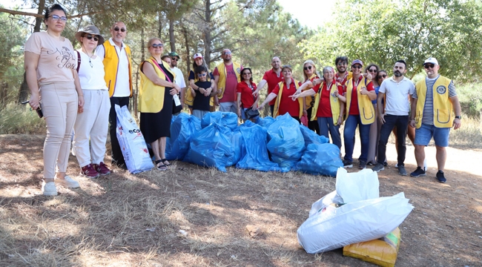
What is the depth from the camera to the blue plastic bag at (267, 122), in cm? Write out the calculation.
Edge pixels: (257, 120), (275, 120)
Real span across the line of sight ≈ 26.3 cm
Apparent span = 275 − 257 = 18 px
Focal length ≈ 390 px
Depth = focal length × real span / apparent span = 390 × 26.3 / 18 = 569.8 cm
